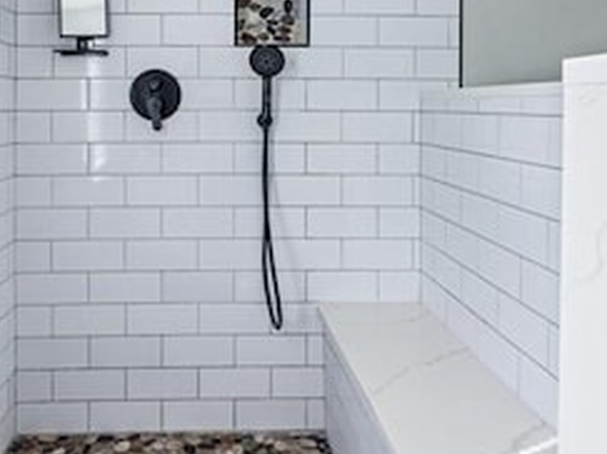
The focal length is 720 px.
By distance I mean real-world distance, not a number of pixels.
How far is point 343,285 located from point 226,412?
0.56 meters

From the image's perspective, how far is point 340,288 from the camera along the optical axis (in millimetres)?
2436

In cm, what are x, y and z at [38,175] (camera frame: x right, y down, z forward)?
(-86, -17, 227)

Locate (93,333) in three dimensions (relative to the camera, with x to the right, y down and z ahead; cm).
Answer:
(-69, 33, 238)

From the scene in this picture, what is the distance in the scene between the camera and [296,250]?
2.40 meters

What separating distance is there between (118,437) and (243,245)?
0.73m

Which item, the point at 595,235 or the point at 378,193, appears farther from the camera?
the point at 378,193

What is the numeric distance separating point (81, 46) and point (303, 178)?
828mm

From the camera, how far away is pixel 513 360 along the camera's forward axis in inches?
69.1

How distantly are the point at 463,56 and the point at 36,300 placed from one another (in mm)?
1601

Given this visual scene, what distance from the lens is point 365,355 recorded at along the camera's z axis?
2008 mm

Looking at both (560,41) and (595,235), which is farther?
(560,41)

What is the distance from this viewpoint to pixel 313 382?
248cm

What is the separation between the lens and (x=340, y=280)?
95.8 inches

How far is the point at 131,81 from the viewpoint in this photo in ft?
7.37

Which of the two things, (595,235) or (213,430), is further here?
(213,430)

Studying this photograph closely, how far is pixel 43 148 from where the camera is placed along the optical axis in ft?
7.39

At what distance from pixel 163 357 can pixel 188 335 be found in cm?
11

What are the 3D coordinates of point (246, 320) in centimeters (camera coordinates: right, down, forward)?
(-20, 29, 243)

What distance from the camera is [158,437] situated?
2.41 metres

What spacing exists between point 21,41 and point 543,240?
1.64 metres
